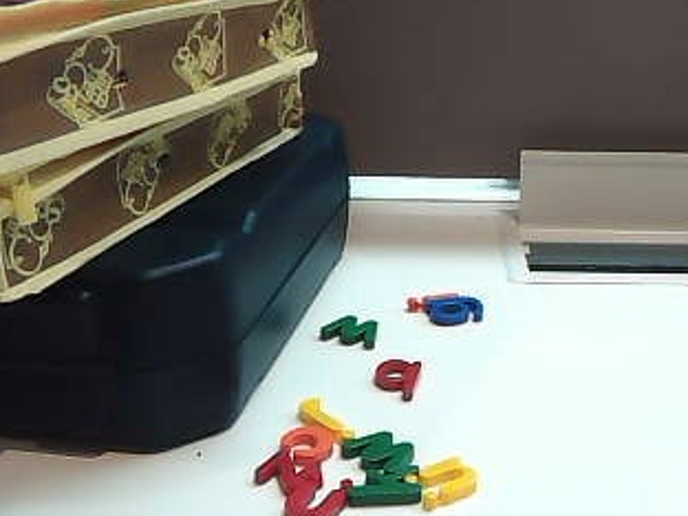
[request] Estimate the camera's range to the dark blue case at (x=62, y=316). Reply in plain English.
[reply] The dark blue case at (x=62, y=316) has a depth from the camera of 0.431 m.
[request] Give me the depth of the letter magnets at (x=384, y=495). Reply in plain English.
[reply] From where the picture was taken, the letter magnets at (x=384, y=495) is about 0.412 m away.
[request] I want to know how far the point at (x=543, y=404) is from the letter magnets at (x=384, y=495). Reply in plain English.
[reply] Going straight from the point at (x=543, y=404) to the letter magnets at (x=384, y=495) covers 0.111 m.
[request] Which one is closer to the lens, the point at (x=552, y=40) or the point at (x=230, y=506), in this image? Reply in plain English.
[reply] In this photo, of the point at (x=552, y=40) and the point at (x=230, y=506), the one closer to the camera is the point at (x=230, y=506).
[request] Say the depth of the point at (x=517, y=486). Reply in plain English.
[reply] The depth of the point at (x=517, y=486) is 0.422 m.
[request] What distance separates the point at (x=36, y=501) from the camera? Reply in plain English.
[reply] The point at (x=36, y=501) appears at a camera distance of 0.428 m.
